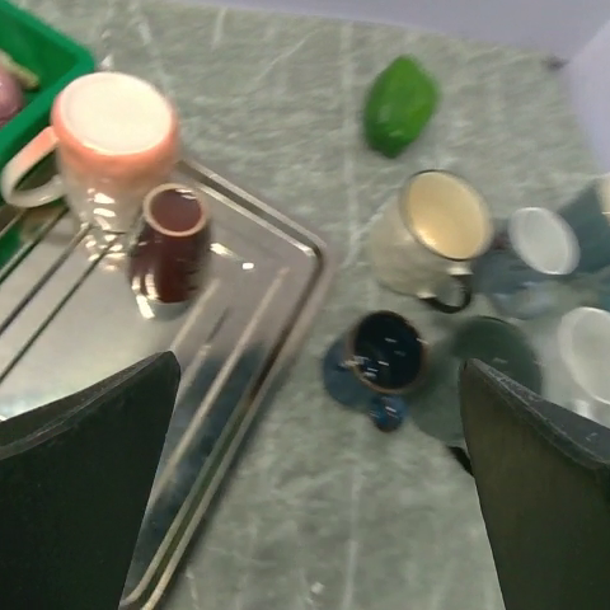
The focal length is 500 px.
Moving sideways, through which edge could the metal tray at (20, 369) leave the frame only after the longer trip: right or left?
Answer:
Right.
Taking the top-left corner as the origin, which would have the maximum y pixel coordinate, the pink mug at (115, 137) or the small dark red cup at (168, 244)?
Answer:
The small dark red cup.
